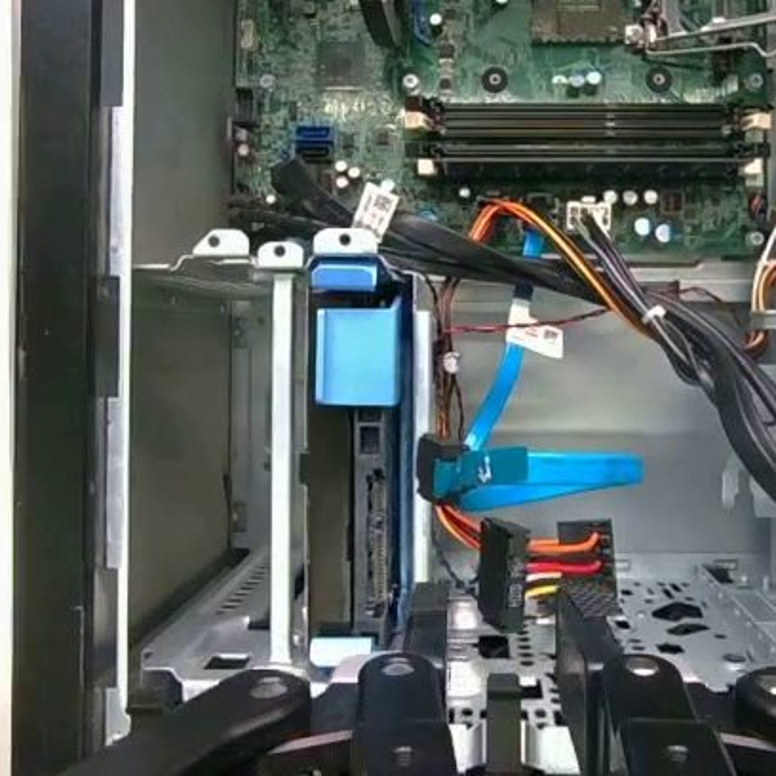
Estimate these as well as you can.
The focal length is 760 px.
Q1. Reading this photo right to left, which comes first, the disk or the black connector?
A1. the black connector

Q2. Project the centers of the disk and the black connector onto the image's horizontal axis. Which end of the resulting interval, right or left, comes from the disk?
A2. left

